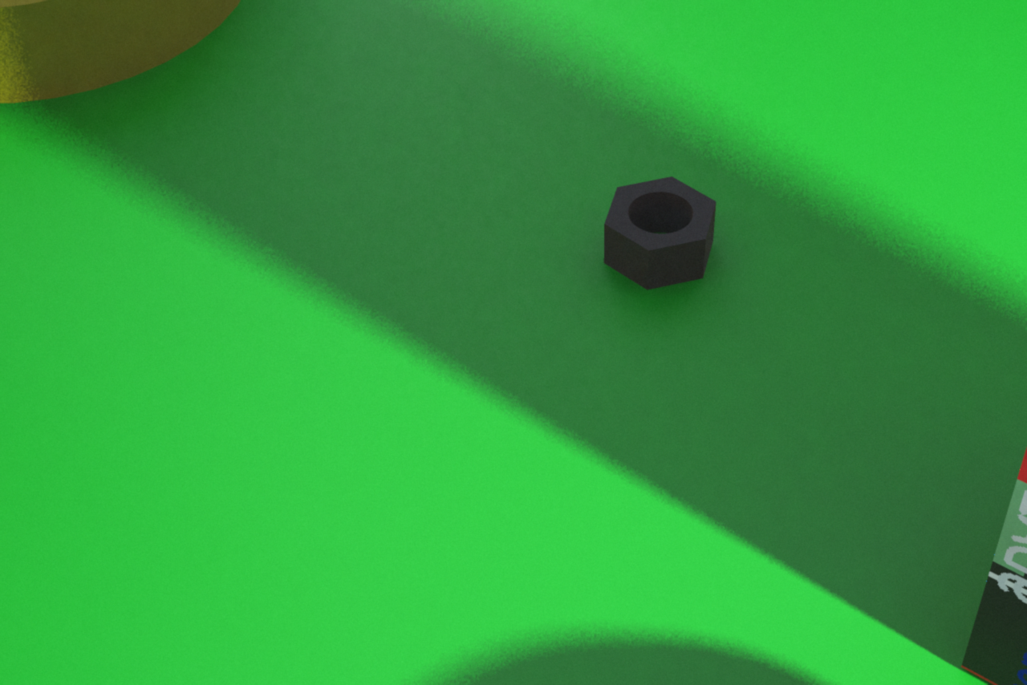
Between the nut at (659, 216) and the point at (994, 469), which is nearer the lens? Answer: The point at (994, 469)
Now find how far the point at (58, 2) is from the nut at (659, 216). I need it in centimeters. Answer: 13.6 centimeters
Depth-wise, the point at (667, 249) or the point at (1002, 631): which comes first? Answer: The point at (1002, 631)
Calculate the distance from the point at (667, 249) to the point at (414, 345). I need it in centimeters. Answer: 5.0 centimeters
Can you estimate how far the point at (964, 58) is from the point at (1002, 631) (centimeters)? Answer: 16.3 centimeters
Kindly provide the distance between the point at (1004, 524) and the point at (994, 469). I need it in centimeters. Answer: 5.4 centimeters
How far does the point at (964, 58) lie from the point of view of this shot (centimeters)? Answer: 34.5 centimeters
